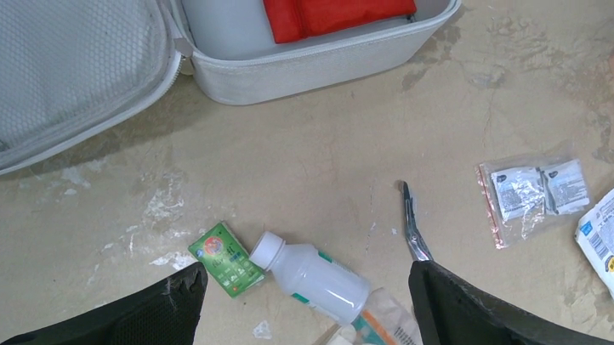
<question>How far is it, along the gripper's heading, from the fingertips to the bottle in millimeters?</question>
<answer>Still 74 mm.</answer>
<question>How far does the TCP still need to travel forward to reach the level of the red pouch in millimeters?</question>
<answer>Close to 250 mm.</answer>
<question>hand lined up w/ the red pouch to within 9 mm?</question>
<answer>no</answer>
